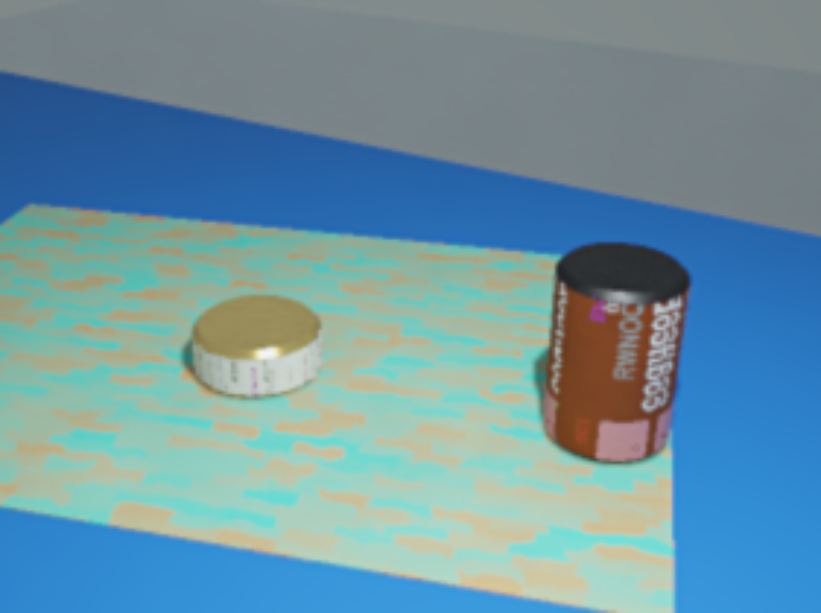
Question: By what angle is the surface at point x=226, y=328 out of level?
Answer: 0 degrees

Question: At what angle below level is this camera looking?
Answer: 28 degrees

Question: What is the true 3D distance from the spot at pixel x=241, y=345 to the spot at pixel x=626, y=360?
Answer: 0.237 m

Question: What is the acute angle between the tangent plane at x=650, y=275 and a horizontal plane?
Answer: 1 degree

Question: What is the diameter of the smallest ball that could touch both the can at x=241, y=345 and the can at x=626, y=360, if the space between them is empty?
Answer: 0.149 m

